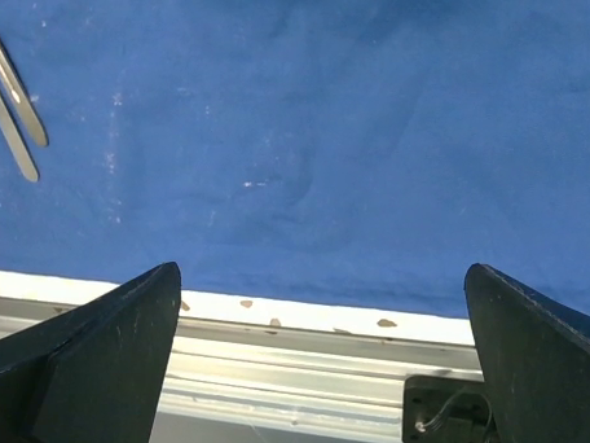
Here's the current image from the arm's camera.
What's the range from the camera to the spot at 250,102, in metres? 0.274 m
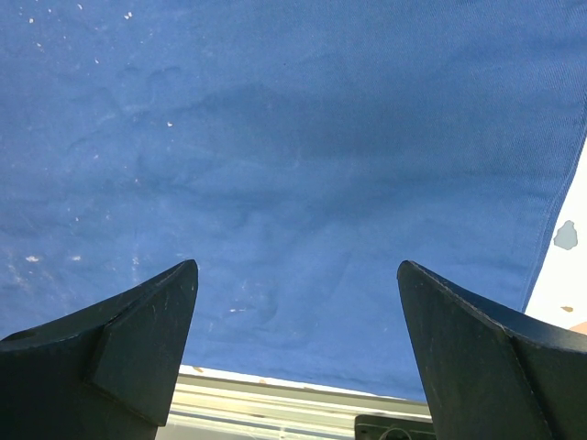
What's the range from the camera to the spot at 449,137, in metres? 0.179 m
